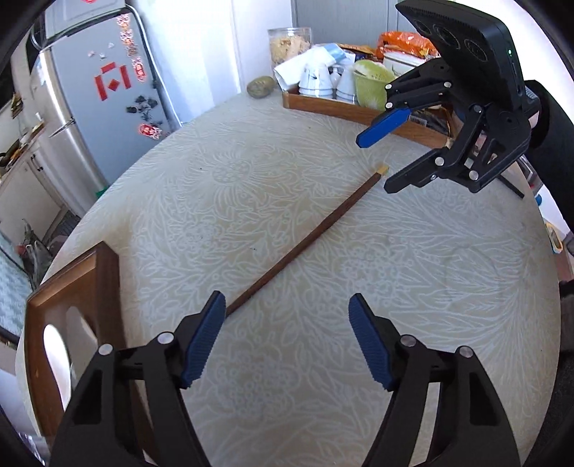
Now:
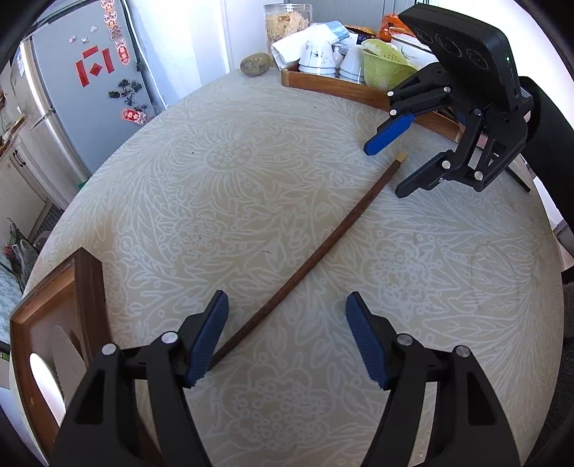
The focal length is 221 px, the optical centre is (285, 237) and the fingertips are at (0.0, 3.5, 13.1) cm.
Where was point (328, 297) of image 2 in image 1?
[301, 287]
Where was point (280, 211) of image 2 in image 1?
[268, 217]
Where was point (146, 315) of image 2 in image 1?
[153, 297]
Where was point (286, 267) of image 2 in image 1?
[268, 261]
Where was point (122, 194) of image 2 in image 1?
[139, 201]
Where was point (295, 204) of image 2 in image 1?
[281, 212]
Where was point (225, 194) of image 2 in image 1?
[225, 203]
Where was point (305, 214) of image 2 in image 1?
[288, 220]
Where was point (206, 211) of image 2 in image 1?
[208, 216]
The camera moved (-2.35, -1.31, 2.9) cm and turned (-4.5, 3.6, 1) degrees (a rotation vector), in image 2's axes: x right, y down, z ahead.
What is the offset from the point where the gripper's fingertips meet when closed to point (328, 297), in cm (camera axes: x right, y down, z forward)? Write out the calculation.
Same point in image 1: (301, 287)
Lens distortion: small
Corrected for the turn = (301, 287) rotated by (4.5, -3.6, -1) degrees = (288, 269)
Shift in x = 288 − 328 = -40 px
Pixels from centre = 288 − 285 = 3 px
Depth = (focal length × move right − pixels from centre × move ahead) / shift = (221 × (-2.35) − 3 × 2.9) / (-40) = (-519.35 − 8.7) / (-40) = -528.05 / (-40) = 13.2 cm
Right of the camera ≈ 2.7 cm
Down from the camera ≈ 3.8 cm
From the fingertips = (right, down, depth) − fingertips = (2.7, 3.8, 13.2) − (0.0, 3.5, 13.1) = (2.7, 0.3, 0.1) cm
Between the fingers? maybe
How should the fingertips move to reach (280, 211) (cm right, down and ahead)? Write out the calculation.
Same point in image 1: (268, 217)
Lens distortion: small
Corrected for the turn = (268, 217) rotated by (4.5, -3.6, -1) degrees = (253, 200)
Shift in x = 253 − 280 = -27 px
Pixels from centre = 253 − 285 = -32 px
Depth = (focal length × move right − pixels from centre × move ahead) / shift = (221 × (-2.35) − (-32) × 2.9) / (-27) = (-519.35 − (-92.8)) / (-27) = -426.55 / (-27) = 15.8 cm
Right of the camera = (x − centre x) × depth / focal length = (280 − 285) × 15.8 / 221 = -0.4 cm
Down from the camera = (y − centre y) × depth / focal length = (211 − 237) × 15.8 / 221 = -1.9 cm
From the fingertips = (right, down, depth) − fingertips = (-0.4, -1.9, 15.8) − (0.0, 3.5, 13.1) = (-0.4, -5.4, 2.7) cm
Between the fingers? no
